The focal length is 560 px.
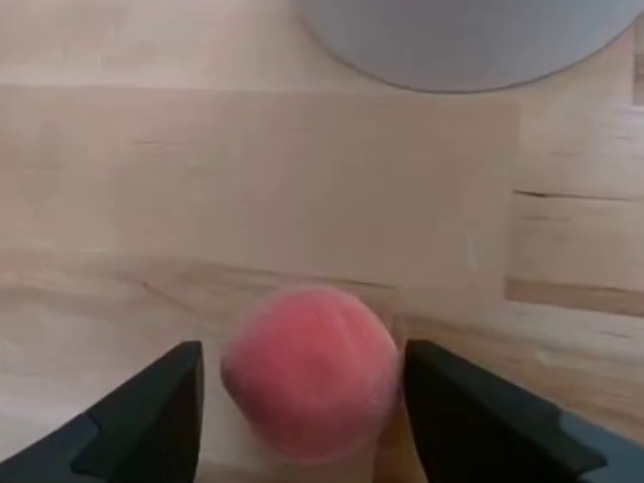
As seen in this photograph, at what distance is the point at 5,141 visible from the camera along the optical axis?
0.495ft

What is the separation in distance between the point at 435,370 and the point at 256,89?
0.288ft

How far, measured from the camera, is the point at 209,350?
124 mm

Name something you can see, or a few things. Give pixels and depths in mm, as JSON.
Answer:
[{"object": "small pink-red toy fruit", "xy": [310, 372], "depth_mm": 95}]

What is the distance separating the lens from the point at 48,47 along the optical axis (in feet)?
0.524

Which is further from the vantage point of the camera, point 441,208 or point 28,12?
point 28,12

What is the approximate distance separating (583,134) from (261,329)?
3.30 inches

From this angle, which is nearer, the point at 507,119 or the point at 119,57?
the point at 507,119

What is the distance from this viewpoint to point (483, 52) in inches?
4.91

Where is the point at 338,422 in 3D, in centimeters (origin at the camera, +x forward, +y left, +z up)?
(9.5, -0.3, -3.1)

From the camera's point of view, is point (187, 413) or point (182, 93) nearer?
point (187, 413)

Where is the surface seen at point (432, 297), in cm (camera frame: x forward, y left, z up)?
(12.2, -2.3, -1.2)

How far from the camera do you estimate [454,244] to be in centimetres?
12.5

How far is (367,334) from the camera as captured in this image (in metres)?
0.102

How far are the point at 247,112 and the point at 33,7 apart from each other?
8.3cm

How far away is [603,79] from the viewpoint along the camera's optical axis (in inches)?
5.25

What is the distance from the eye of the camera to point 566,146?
5.09 inches
